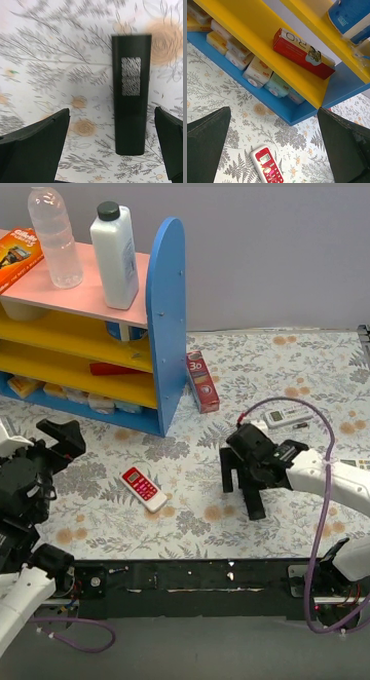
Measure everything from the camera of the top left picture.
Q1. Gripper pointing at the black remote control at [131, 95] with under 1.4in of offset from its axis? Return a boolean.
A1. true

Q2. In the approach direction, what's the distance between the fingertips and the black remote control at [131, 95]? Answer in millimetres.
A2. approximately 22mm

